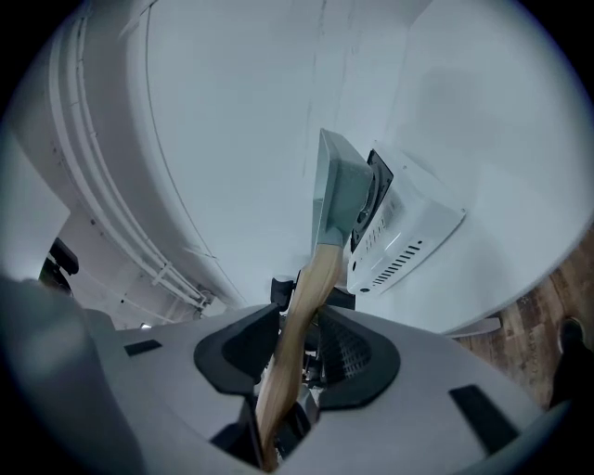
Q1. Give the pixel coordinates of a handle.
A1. column 307, row 297

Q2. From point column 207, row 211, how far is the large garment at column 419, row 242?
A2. I don't see the large garment anywhere in the frame.

